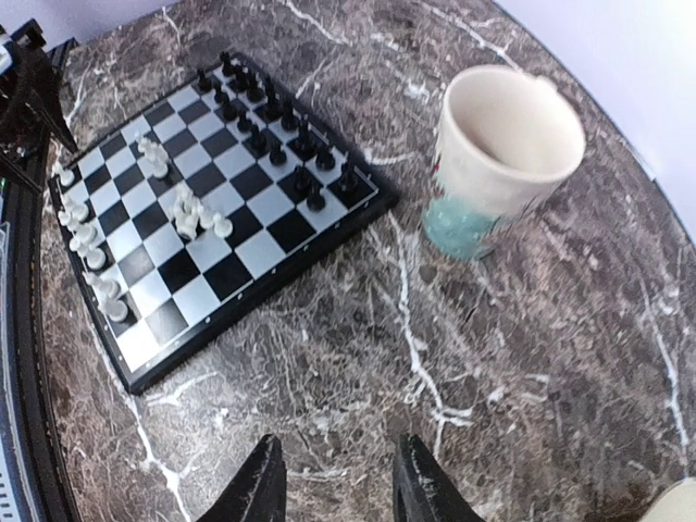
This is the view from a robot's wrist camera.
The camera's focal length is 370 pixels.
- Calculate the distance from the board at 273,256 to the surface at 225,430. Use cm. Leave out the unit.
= 14.4
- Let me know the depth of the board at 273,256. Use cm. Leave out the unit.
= 29.6
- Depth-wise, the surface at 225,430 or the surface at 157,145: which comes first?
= surface at 225,430
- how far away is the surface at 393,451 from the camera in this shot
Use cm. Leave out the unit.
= 25.2
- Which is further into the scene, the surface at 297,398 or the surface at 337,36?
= surface at 337,36
